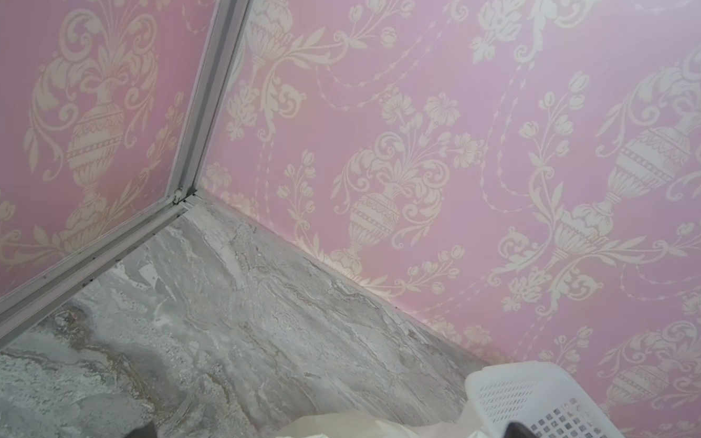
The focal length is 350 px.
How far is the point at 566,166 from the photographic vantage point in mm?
539

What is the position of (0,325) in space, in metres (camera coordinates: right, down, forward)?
(-0.335, 0.096, 0.311)

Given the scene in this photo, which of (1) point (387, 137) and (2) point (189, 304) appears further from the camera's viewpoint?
(1) point (387, 137)

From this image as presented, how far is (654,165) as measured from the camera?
1.713 ft

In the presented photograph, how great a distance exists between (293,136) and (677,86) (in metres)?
0.520

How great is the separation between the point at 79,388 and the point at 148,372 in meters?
0.057

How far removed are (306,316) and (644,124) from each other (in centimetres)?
52.1

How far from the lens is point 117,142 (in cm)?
42.5

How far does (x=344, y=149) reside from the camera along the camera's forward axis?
1.905ft

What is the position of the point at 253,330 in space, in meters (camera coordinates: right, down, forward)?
(-0.126, 0.134, 0.440)

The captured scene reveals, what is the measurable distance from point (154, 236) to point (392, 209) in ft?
1.208

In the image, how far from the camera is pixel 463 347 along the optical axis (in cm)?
68.6

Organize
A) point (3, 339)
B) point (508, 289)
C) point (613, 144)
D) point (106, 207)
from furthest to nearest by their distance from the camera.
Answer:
point (508, 289)
point (613, 144)
point (106, 207)
point (3, 339)

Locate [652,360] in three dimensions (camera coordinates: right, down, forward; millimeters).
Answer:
(521, 231, 633)

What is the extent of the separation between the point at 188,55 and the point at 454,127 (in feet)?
1.279

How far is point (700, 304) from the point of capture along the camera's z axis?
1.916 feet

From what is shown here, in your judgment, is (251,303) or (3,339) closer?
(3,339)

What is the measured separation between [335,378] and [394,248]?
0.821 ft

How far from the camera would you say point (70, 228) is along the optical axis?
412mm

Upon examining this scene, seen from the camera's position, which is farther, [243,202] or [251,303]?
[243,202]

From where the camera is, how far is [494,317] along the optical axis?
650 millimetres

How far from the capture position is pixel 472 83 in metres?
0.519

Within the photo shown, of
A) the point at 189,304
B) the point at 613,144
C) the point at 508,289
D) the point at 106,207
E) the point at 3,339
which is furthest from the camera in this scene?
the point at 508,289
